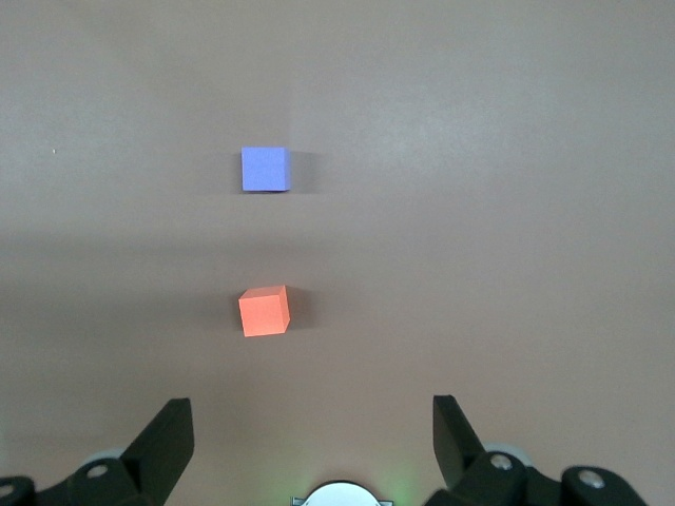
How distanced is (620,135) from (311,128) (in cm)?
46.5

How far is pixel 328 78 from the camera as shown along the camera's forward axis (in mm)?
601

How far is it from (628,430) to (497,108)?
1.956 feet

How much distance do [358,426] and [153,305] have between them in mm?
407

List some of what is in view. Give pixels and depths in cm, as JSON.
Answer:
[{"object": "orange block", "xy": [263, 312], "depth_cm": 60.8}, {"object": "purple block", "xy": [263, 169], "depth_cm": 56.7}]

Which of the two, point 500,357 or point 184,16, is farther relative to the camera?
point 500,357

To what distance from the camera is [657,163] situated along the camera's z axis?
0.614m

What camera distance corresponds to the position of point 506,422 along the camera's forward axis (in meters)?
0.704

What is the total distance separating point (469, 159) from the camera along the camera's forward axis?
0.620 m

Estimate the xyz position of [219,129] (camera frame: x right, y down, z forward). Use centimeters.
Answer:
(-18.3, -19.1, 61.9)

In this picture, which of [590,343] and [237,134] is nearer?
[237,134]

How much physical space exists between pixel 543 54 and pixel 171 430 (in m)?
0.673

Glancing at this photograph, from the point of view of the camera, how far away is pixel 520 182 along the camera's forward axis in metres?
0.625

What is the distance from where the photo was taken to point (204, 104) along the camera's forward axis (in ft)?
2.011

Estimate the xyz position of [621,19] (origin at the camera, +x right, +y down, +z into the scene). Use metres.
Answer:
(0.401, -0.335, 0.577)

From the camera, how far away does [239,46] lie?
1.955 ft

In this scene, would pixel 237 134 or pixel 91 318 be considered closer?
pixel 237 134

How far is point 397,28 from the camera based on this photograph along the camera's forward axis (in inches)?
23.08
